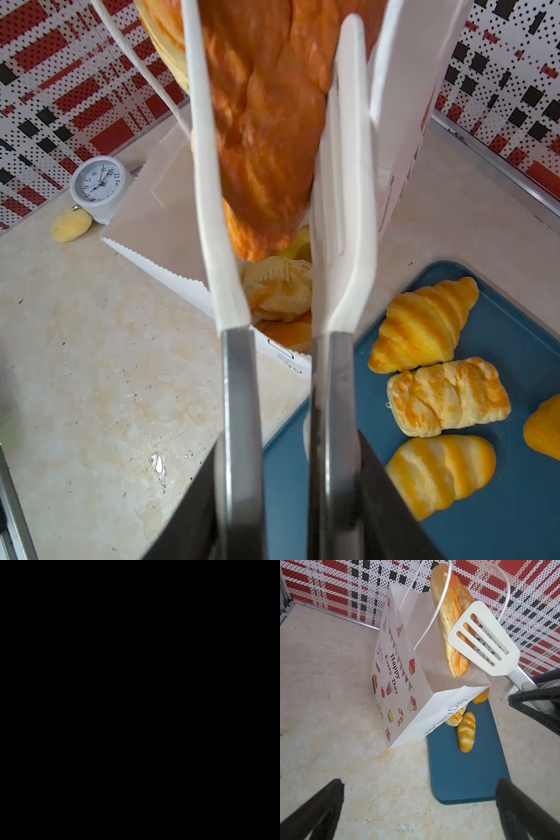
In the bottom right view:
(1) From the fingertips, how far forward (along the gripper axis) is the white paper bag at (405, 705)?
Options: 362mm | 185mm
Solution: 185mm
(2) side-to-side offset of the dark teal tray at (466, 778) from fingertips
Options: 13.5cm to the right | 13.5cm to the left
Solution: 13.5cm to the right
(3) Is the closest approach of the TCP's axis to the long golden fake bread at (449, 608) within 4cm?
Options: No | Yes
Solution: No
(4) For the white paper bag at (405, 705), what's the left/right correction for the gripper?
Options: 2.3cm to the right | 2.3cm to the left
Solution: 2.3cm to the left
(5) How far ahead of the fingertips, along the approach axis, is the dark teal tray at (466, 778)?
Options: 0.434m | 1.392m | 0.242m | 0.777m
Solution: 0.242m
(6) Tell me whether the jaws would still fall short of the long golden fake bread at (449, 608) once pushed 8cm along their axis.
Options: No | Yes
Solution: Yes
